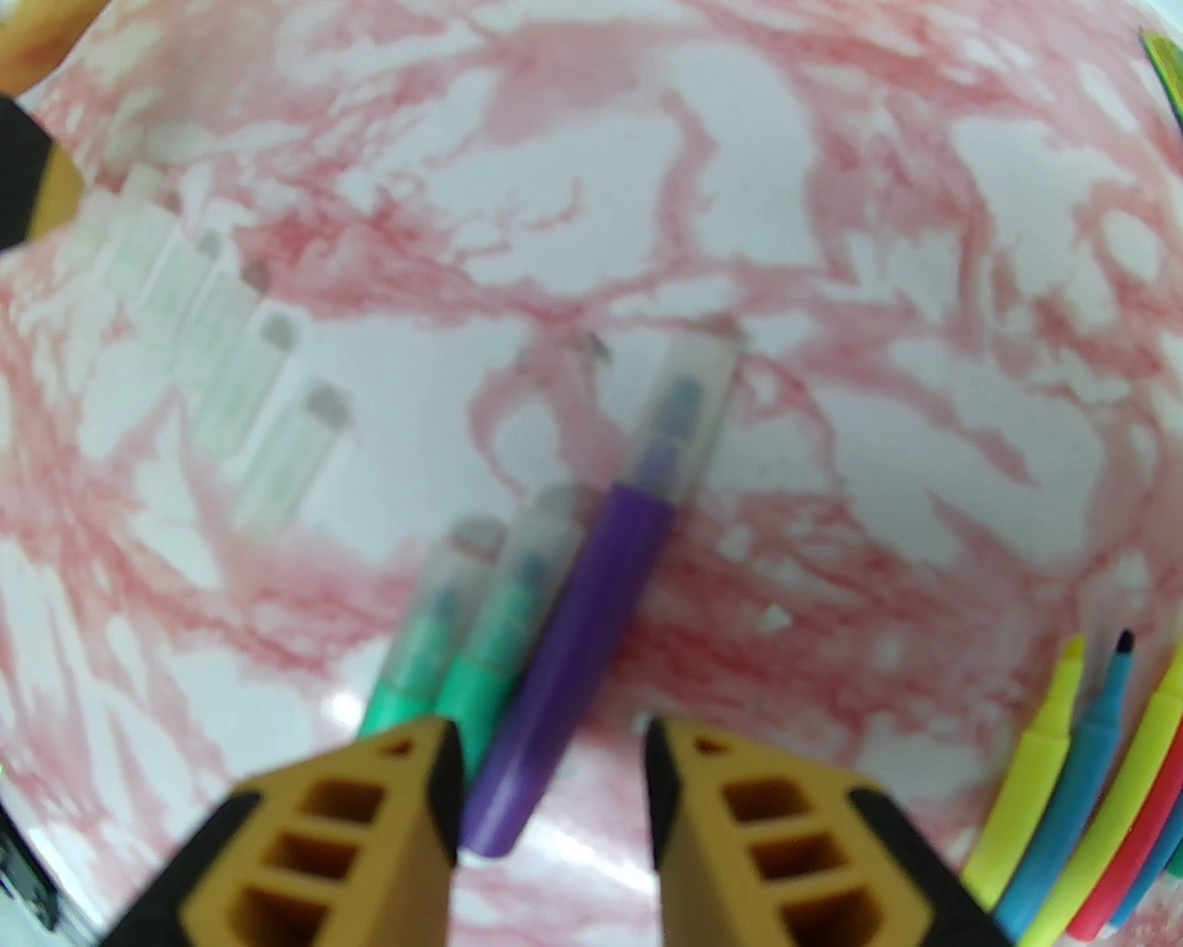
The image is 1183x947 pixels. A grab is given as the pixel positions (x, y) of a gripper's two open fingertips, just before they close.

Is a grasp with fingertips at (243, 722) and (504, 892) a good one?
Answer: No

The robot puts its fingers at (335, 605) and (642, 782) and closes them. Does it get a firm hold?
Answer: Yes

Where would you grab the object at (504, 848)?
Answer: [[340, 660], [650, 733]]

